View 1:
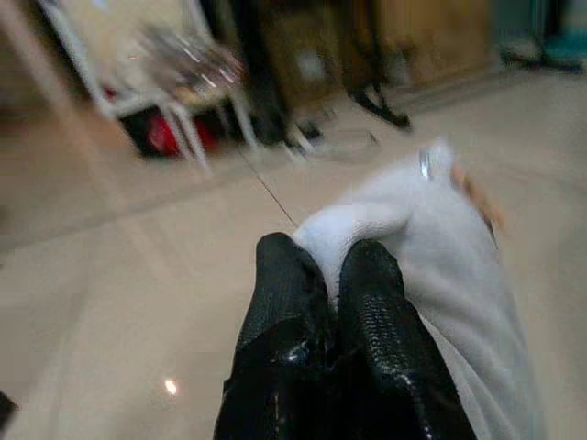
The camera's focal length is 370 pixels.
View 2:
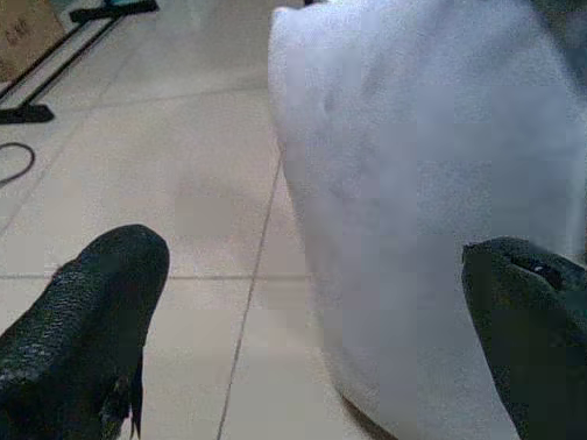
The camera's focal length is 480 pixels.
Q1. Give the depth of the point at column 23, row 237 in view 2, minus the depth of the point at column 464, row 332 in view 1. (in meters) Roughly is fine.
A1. 0.78 m

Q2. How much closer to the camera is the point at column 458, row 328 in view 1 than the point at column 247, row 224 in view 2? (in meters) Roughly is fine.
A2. 0.70 m

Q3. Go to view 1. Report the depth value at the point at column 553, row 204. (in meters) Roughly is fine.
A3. 0.80 m

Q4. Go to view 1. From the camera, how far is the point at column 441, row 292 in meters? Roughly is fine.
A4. 0.11 m

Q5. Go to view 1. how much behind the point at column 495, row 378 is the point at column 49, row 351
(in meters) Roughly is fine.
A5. 0.73 m

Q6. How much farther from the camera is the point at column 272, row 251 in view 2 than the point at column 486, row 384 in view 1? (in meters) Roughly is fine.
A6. 0.65 m

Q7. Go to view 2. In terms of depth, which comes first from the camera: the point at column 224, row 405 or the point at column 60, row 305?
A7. The point at column 60, row 305

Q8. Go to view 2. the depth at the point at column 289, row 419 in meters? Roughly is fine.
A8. 0.57 m

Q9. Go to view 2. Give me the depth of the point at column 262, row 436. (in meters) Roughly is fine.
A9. 0.56 m

